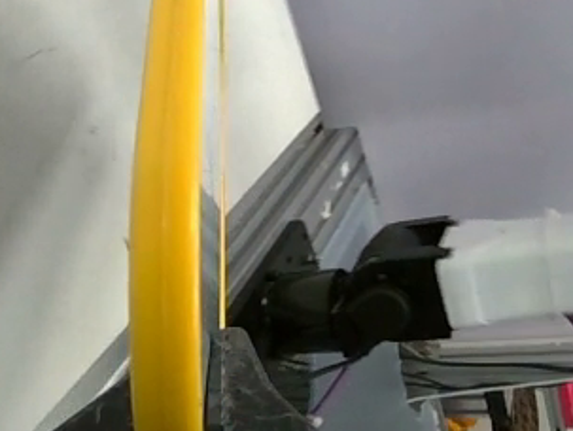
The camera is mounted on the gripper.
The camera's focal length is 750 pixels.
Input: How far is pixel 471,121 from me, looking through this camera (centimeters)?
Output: about 75.1 cm
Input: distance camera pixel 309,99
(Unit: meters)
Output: about 0.707 m
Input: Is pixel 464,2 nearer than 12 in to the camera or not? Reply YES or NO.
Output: NO
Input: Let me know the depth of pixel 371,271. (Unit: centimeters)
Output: about 49.3 cm
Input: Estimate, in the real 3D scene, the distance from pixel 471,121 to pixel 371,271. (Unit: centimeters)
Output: about 31.4 cm
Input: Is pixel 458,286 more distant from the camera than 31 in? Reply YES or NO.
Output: NO
